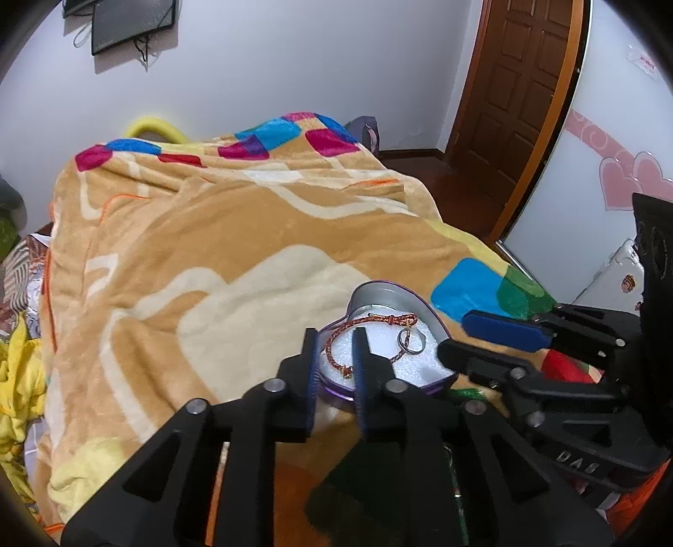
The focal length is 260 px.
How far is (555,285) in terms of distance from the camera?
85.4 centimetres

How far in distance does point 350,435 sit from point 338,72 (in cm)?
151.7

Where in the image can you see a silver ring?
(412, 340)

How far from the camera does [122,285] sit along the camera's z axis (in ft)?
0.633

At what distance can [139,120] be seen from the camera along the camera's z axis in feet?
2.510

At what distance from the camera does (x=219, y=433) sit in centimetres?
6.3

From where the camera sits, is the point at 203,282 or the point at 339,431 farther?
the point at 203,282

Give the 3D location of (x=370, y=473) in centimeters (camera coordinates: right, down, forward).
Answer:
(2.1, 12.7, 12.4)

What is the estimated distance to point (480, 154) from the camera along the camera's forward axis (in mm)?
1556

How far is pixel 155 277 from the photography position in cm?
20.1

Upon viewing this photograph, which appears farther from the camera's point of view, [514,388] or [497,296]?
[497,296]

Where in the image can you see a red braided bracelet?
(369, 321)

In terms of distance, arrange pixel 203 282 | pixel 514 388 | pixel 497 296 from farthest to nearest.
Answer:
pixel 497 296 → pixel 203 282 → pixel 514 388

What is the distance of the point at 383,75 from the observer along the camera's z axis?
1215 mm

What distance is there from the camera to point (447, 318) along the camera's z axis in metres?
0.215

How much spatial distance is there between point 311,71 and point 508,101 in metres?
1.280

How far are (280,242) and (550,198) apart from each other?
1.126 m

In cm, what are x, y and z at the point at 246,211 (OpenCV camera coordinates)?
(-9.4, -6.1, 25.2)

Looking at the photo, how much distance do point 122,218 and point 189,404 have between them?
1.256ft

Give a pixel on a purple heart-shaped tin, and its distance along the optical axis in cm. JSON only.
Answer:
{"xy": [381, 290], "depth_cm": 20.1}
